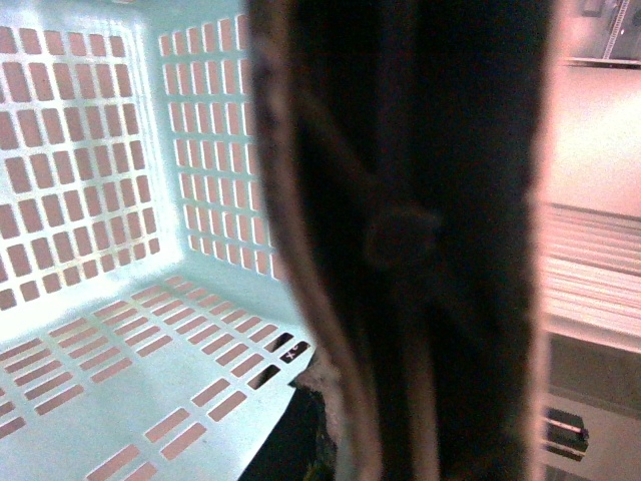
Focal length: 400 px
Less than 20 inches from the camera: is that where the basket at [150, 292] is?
Yes.
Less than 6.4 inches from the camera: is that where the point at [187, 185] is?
No.
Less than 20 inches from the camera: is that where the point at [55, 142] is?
Yes.
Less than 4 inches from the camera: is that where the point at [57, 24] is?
No.
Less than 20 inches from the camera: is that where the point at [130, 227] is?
Yes.
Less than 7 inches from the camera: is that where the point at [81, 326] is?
No.
